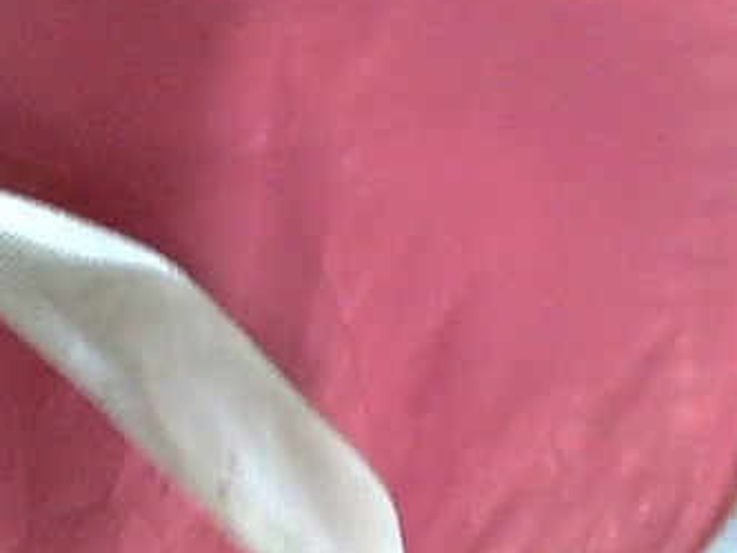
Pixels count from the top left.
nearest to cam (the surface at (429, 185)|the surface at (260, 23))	The surface at (260, 23)
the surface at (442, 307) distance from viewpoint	19 centimeters
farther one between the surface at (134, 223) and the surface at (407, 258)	The surface at (407, 258)
